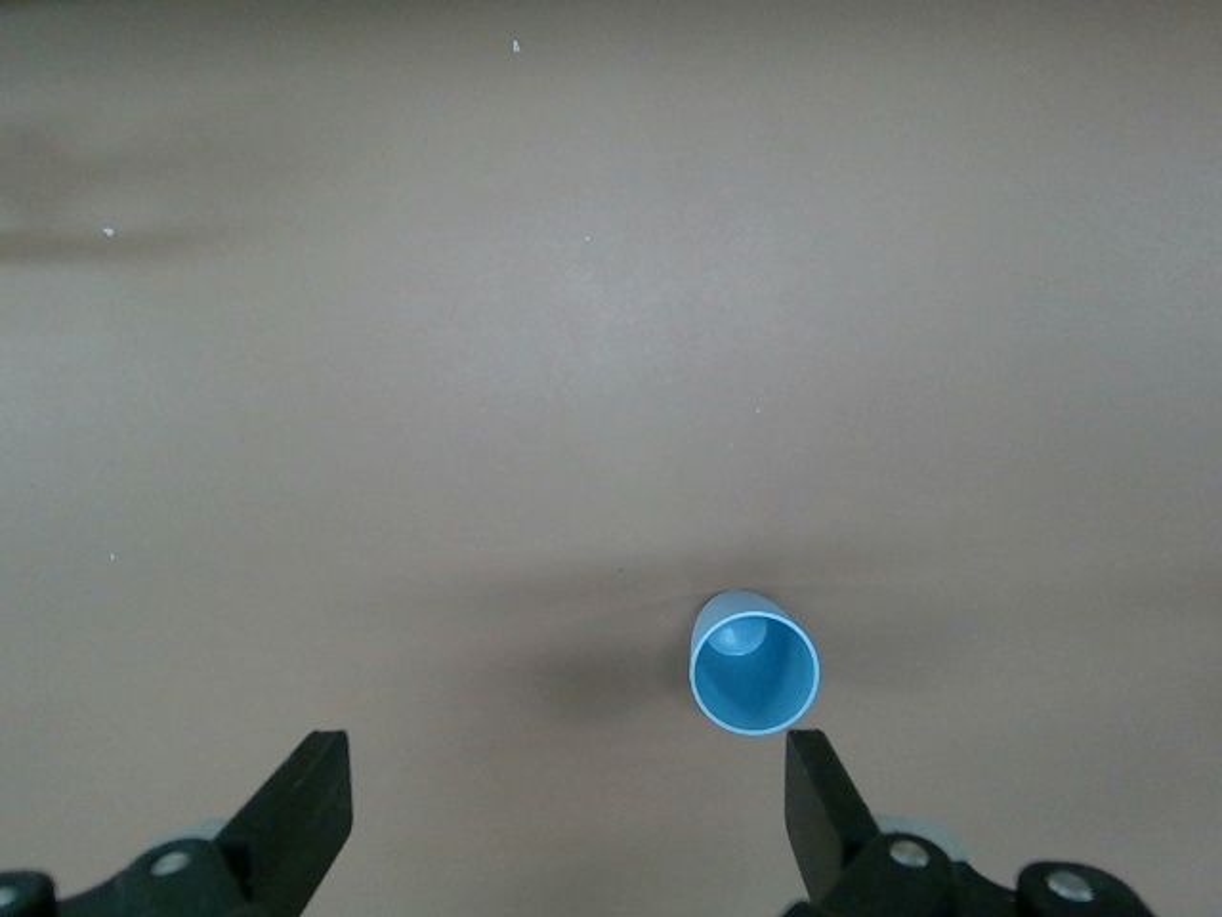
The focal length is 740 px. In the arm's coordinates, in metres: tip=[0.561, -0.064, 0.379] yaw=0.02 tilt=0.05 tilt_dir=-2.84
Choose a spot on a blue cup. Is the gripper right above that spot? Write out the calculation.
Blue cup: pixel (755, 661)
Going straight down, the gripper lands at: (627, 498)
Offset right in the image ≈ 0.092 m
Offset up in the image ≈ -0.121 m
Image right, in the arm's axes = (cos(yaw), sin(yaw)) = (cos(0.02), sin(0.02)) = (1.000, 0.020)
Image up, in the arm's axes = (-sin(yaw), cos(yaw)) = (-0.020, 1.000)
Move = offset right * image right + offset up * image up = 0.092 * (1.000, 0.020) + (-0.121) * (-0.020, 1.000) = (0.094, -0.119) m
Target = tip + move = (0.561, -0.064) + (0.094, -0.119) = (0.655, -0.183) m
Length of the move = sqrt(0.094^2 + (-0.119)^2) = 0.152 m
Lined up (within 0.02 m)? 0.152 >= 0.02, so no
